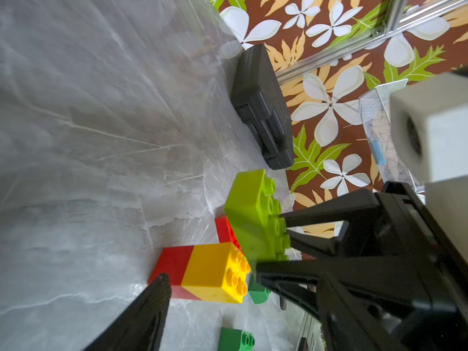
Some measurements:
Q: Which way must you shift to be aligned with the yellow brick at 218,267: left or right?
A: Left, as far as I can tell.
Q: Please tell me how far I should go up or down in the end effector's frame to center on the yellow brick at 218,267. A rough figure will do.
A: It's 0.03 m down in the gripper's frame.
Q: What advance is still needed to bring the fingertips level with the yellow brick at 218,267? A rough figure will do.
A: About 0.04 m.
